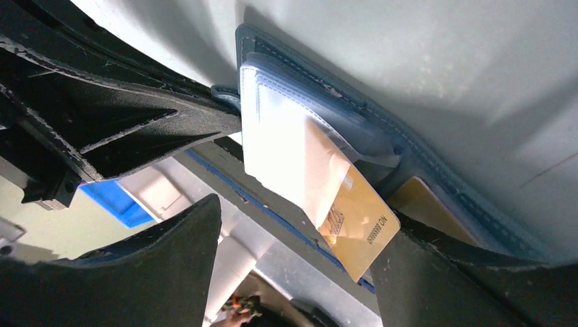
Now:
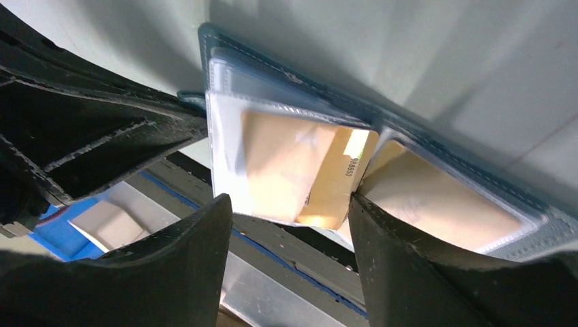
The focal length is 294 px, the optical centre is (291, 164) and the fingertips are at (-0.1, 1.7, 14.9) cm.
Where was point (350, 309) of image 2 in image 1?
[373, 294]
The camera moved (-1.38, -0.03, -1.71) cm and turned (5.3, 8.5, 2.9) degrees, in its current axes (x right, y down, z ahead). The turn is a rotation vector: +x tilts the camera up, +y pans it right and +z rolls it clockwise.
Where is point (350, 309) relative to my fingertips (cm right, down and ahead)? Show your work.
Match in image 1: (373, 294)
Lens distortion: small
Without the rotation = (373, 294) rotated by (-5.3, -8.5, -2.9) degrees = (337, 320)
Parallax in x = 337 - 350 = -13 px
Pixels from centre = 337 - 291 = 46 px
Depth = (focal length * move right - pixels from centre * move ahead) / parallax = (294 * (-1.38) - 46 * (-1.71)) / (-13) = (-405.72 - (-78.66)) / (-13) = -327.06 / (-13) = 25.2 cm
Right of the camera = (x - centre x) * depth / focal length = (350 - 291) * 25.2 / 294 = 5.1 cm
Down from the camera = (y - centre y) * depth / focal length = (309 - 164) * 25.2 / 294 = 12.4 cm
From the fingertips = (right, down, depth) - fingertips = (5.1, 12.4, 25.2) - (-0.1, 1.7, 14.9) = (5.2, 10.7, 10.3) cm
Between the fingers? no
